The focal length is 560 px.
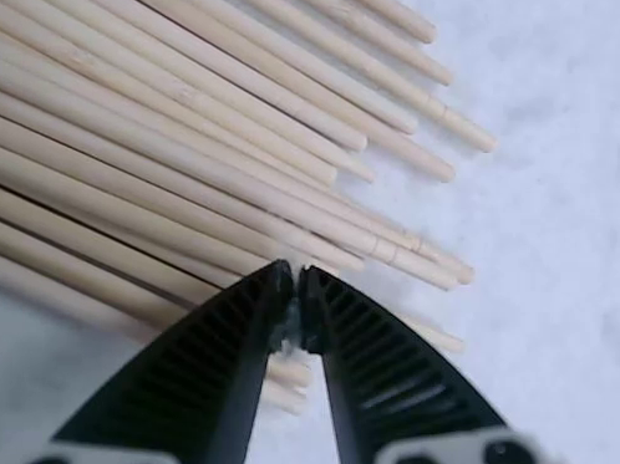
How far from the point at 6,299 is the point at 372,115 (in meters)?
0.108

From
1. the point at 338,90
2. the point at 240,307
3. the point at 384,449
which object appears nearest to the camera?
the point at 384,449

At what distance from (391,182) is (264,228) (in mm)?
45

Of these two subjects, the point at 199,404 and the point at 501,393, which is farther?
the point at 501,393

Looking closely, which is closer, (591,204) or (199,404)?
(199,404)

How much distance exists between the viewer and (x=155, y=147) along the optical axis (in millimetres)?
143

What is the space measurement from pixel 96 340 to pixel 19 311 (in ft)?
0.061

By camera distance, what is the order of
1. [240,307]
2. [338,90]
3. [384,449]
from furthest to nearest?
[338,90]
[240,307]
[384,449]

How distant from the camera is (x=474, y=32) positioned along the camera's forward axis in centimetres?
17.9

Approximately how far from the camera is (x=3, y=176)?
5.25 inches

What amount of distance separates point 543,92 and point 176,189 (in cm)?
12.8

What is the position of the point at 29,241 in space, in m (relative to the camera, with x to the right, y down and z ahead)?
(-0.066, 0.002, 0.135)

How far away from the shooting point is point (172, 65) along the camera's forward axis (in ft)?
0.488

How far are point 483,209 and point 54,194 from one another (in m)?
0.126

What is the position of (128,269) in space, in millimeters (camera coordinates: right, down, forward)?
(-45, 9, 142)

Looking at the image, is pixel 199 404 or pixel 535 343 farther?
pixel 535 343

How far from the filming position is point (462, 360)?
178 mm

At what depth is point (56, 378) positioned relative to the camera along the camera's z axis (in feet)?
0.450

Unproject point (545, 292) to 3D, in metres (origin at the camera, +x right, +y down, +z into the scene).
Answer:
(0.080, 0.021, 0.188)

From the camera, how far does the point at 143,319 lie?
14.1 cm

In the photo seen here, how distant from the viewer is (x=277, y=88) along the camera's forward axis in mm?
157

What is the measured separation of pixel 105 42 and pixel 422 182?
99 millimetres

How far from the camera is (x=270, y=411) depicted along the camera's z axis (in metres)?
0.153
